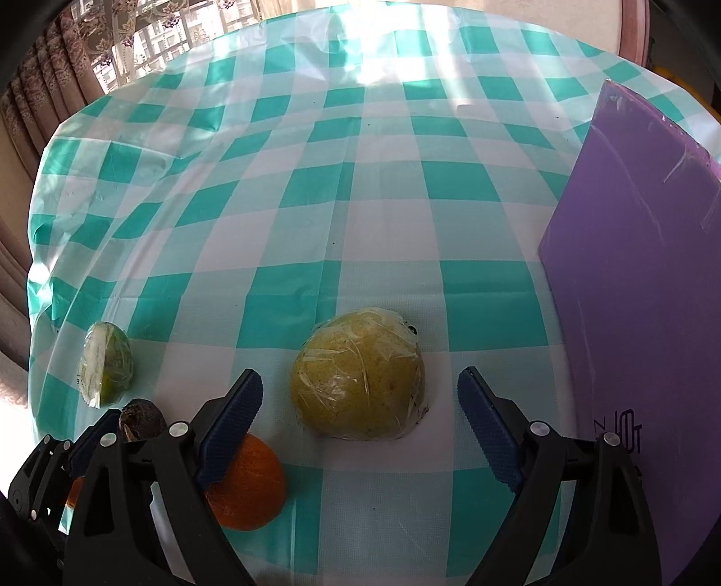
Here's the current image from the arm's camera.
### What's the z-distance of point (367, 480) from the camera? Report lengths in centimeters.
10.1 centimeters

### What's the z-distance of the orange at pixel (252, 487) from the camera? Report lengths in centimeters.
7.6 centimeters

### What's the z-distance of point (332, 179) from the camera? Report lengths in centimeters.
21.0 centimeters

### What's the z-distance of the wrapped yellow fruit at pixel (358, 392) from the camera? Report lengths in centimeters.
9.8 centimeters

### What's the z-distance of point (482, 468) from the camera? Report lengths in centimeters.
9.7 centimeters

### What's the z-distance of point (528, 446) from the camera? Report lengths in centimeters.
6.2 centimeters

